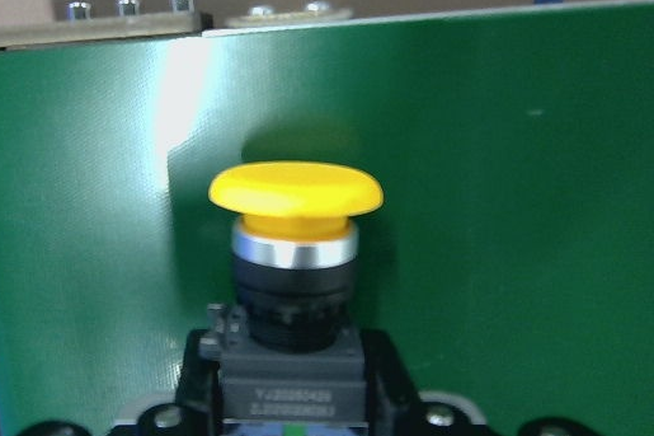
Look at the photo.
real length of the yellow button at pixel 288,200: 41 mm
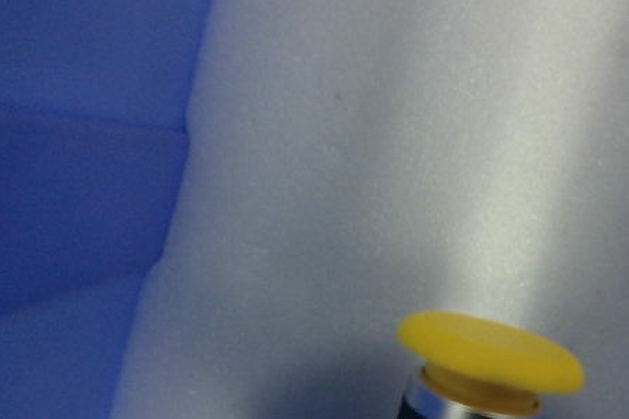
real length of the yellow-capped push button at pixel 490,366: 44 mm
